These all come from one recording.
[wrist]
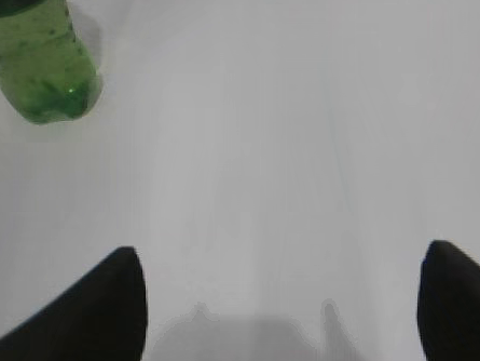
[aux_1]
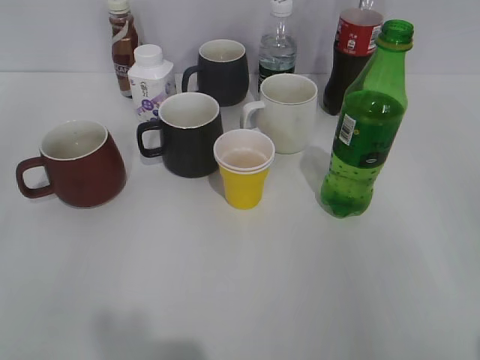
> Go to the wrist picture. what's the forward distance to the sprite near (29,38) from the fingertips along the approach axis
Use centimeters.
Around 21.3 cm forward.
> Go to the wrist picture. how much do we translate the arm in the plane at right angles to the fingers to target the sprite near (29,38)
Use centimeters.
Translate 14.2 cm left and 1.8 cm up.
